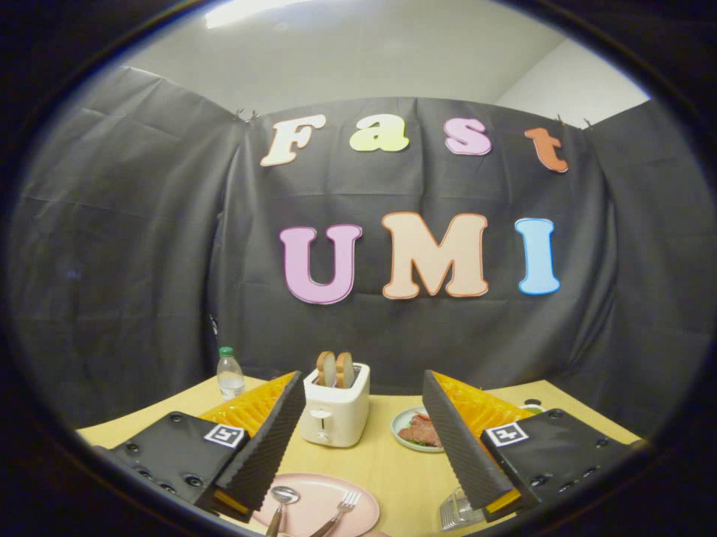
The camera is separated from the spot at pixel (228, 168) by 97.4 centimeters.
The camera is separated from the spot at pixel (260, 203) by 92.3 centimeters.
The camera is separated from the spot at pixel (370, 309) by 78.2 centimeters.
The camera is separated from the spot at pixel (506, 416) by 7.3 centimeters.
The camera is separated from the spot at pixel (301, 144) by 93.9 centimeters.
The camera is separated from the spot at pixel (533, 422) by 5.6 centimeters.
